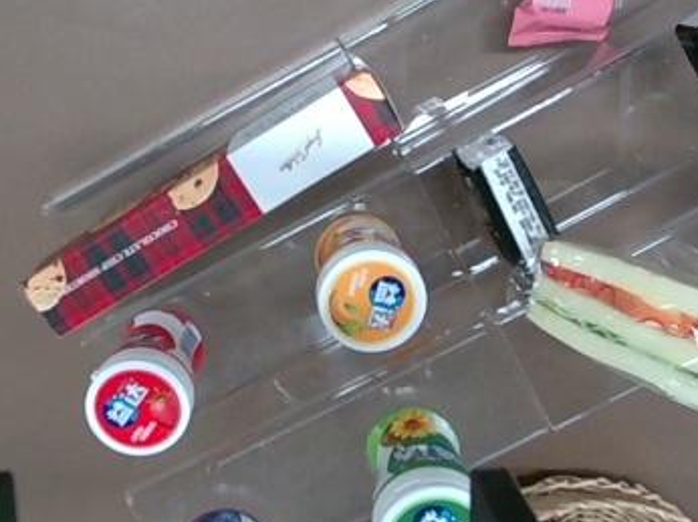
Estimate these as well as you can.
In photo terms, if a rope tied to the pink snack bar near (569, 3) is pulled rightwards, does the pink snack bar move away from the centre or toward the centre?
away from the centre

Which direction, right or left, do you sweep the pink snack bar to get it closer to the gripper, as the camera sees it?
left

